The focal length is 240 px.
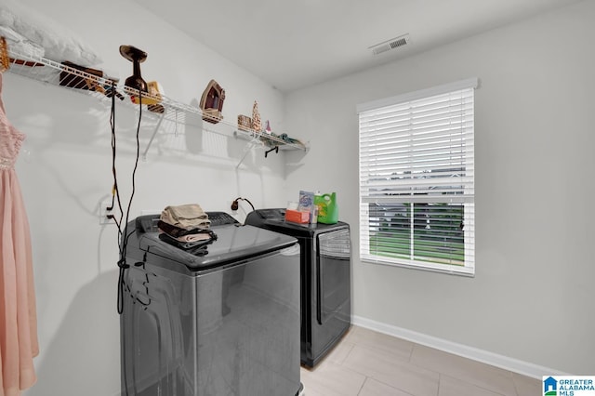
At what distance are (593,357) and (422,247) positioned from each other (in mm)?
1163

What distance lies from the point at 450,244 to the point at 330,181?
1.25 metres

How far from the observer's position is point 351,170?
2.52 meters

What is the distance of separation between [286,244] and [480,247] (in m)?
1.59

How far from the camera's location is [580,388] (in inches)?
62.6

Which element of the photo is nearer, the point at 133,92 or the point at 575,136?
the point at 133,92

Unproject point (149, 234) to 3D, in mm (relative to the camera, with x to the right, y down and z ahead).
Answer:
(-786, 195, 1279)

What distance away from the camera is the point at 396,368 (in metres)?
1.83

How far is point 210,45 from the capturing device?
2.05m

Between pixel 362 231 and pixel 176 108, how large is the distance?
1.93 metres

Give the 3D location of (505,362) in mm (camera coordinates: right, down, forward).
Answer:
(1565, 1236, 1818)

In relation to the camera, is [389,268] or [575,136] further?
[389,268]

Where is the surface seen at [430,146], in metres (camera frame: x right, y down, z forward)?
(1.16, -0.45, 2.10)

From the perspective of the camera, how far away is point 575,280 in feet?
5.32

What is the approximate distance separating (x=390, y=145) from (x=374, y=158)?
0.19m

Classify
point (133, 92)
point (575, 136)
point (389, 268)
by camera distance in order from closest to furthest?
point (133, 92) < point (575, 136) < point (389, 268)

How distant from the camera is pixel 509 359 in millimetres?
1810

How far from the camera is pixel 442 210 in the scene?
2.07 meters

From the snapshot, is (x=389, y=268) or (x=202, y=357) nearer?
(x=202, y=357)

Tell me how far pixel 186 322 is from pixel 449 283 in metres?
2.03

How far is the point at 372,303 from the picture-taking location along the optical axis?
2.38 m

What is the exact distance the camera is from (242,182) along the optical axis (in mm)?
2377

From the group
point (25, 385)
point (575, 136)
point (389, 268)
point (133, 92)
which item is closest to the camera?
point (25, 385)
